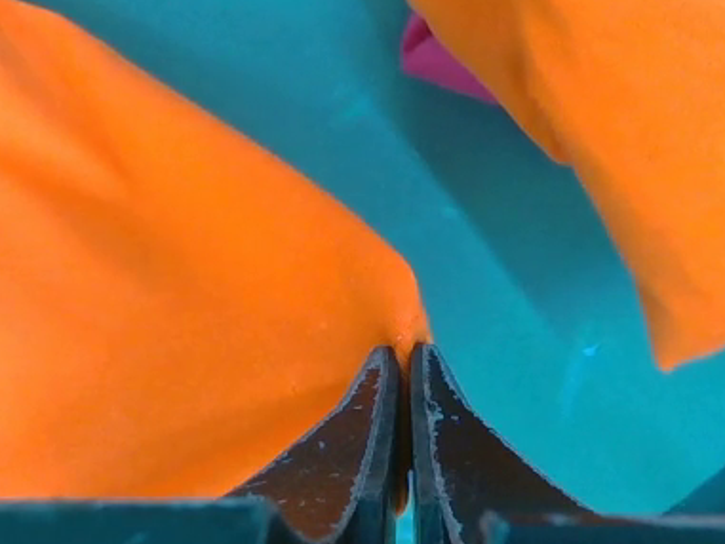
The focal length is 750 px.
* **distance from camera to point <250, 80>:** 24.5 cm
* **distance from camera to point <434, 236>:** 25.0 cm
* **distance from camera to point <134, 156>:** 22.1 cm
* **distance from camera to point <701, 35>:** 12.9 cm
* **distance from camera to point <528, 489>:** 7.9 cm
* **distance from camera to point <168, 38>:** 24.3 cm
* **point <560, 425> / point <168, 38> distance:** 18.5 cm
